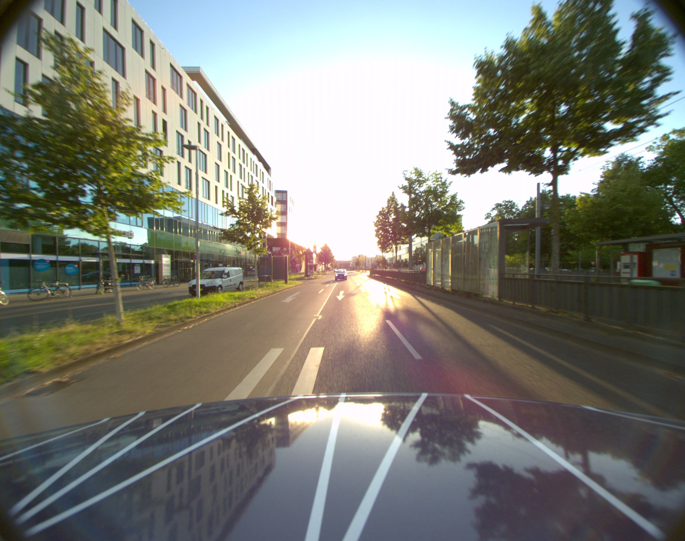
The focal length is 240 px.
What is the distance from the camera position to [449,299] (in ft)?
35.4

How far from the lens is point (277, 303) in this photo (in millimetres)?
12160

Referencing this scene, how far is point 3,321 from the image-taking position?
27.9 ft

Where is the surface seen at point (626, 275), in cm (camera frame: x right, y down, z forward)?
(1702, 16, 1447)

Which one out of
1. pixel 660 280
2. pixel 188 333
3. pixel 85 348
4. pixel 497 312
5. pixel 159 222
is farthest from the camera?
pixel 660 280

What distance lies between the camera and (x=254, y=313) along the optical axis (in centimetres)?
956

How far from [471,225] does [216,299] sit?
58.9 m

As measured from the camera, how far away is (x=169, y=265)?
25.3 metres

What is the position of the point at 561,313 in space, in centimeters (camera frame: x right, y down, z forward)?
(505, 94, 559)

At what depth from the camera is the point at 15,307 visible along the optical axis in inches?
440

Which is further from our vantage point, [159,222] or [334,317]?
[334,317]

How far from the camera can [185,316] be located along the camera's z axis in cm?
825

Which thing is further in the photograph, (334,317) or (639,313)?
(334,317)

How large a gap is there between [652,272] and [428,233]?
12.2 metres

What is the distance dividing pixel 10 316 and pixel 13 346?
7.45 meters

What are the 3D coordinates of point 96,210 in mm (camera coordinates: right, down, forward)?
(-7169, -1818, 6969)

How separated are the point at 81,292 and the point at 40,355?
1862 centimetres

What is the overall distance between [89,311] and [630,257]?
28.4 meters

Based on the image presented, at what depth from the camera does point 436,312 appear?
8717 millimetres

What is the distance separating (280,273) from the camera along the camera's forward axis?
23.3 metres

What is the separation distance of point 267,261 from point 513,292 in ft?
61.7

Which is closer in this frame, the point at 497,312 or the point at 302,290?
the point at 497,312

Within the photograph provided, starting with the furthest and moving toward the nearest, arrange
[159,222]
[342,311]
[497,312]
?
[342,311], [497,312], [159,222]
